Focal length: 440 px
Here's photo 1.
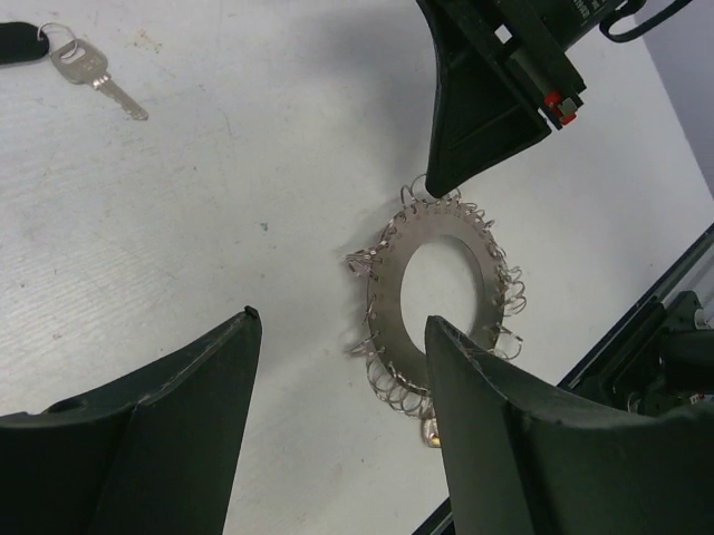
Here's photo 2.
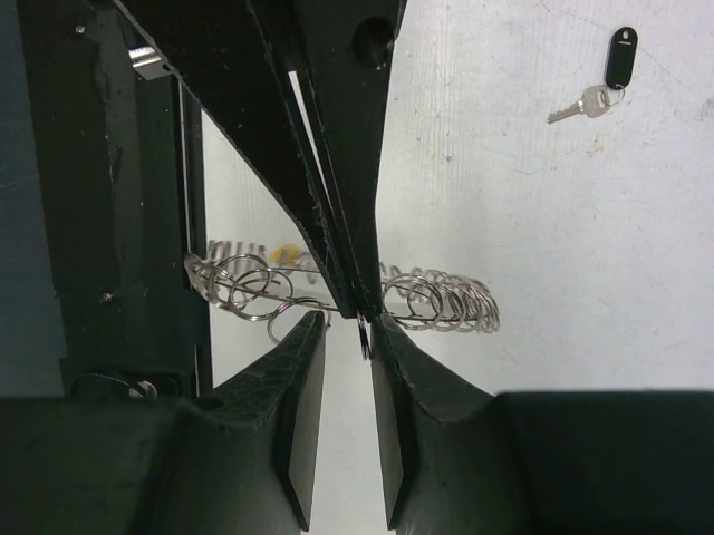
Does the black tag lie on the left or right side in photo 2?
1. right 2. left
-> 1
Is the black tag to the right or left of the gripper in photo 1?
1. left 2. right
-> 1
